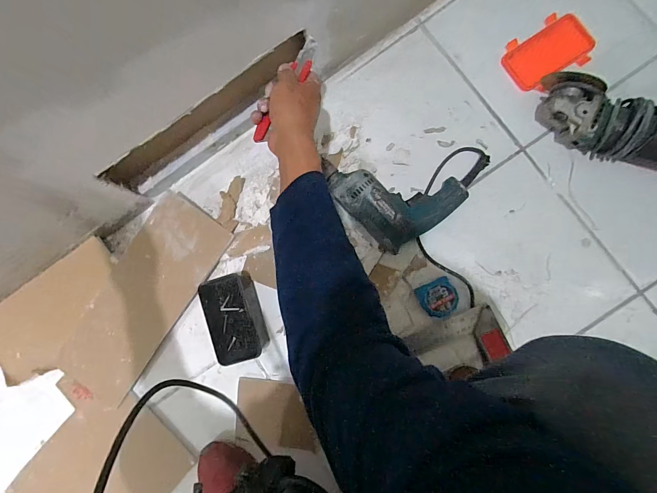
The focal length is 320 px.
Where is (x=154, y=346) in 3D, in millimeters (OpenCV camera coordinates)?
(-323, 185, 593)

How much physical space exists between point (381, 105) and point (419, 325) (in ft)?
1.324

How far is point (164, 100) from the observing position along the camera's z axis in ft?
1.471

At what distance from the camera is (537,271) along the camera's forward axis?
1.789 feet

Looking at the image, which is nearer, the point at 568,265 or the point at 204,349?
the point at 568,265

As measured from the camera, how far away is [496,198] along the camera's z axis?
550 mm

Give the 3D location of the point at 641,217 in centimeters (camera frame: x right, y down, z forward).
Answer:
(55.1, -5.1, 55.9)

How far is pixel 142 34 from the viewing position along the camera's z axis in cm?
39.0

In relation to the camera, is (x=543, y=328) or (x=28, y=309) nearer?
(x=543, y=328)

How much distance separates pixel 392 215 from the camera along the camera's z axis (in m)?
0.513

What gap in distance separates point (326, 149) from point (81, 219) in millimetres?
443

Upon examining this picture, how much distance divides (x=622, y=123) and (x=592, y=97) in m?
0.059

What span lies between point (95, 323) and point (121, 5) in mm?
510

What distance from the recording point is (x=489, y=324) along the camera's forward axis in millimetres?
521

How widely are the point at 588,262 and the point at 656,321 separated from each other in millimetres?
135

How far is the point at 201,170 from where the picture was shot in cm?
62.6

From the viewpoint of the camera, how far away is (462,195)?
539mm

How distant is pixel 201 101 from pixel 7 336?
59.2 cm

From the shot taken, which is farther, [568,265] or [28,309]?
[28,309]

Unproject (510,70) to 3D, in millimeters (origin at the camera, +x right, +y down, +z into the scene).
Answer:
(329, -317, 576)

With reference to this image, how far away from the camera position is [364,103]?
60.2cm
